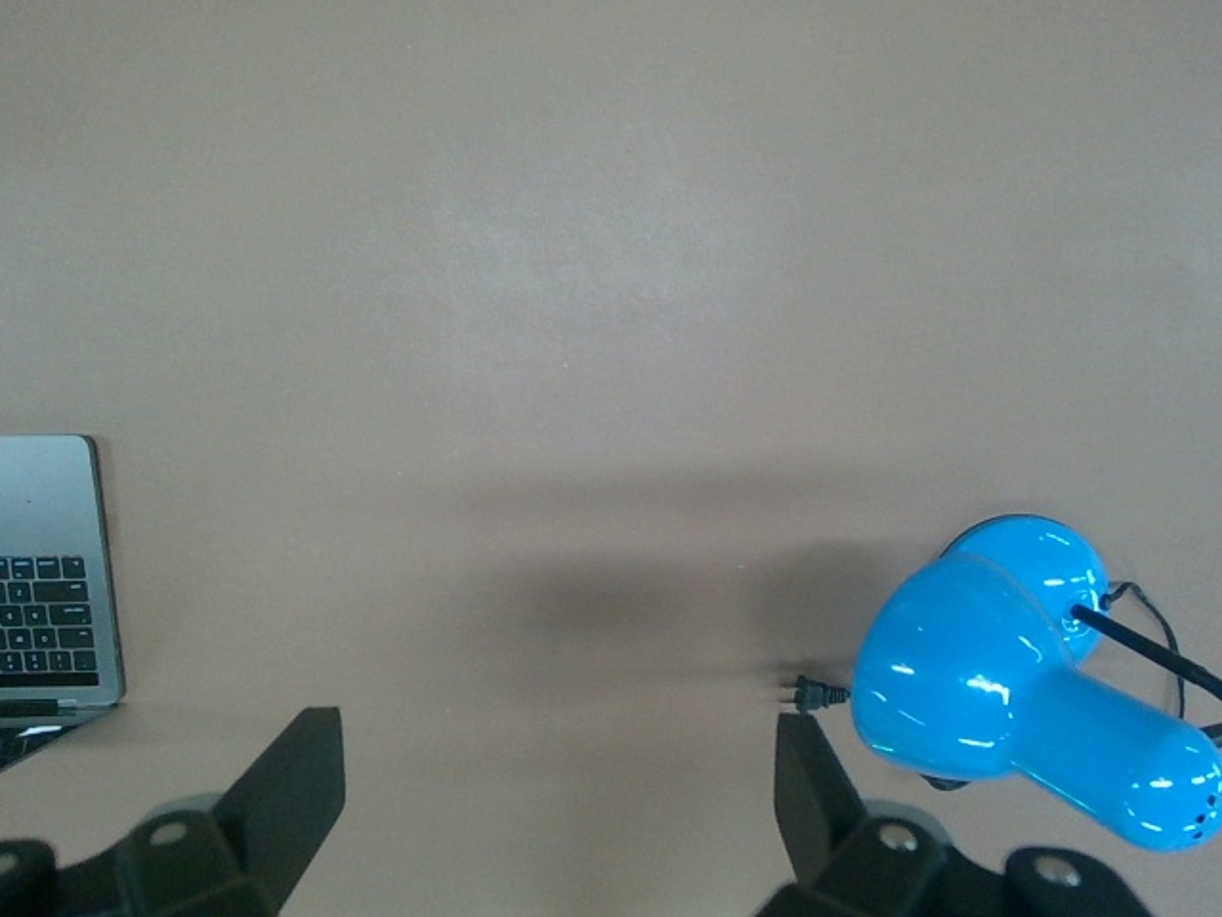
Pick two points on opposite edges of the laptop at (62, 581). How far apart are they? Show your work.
Actual size ≈ 22.6 cm
Edges: (62, 436), (62, 723)
Size in the image = 723 - 436 = 287 px
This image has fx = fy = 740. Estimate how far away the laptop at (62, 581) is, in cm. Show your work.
Distance from the camera = focal length · actual size / size in the image = 740 · 22.6 / 287 = 58.3 cm
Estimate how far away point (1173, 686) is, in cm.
58.9
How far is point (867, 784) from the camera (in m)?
0.60
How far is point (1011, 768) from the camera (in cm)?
33.1
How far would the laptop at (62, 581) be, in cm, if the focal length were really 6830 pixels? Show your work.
Distance from the camera = focal length · actual size / size in the image = 6830 · 22.6 / 287 = 537.8 cm
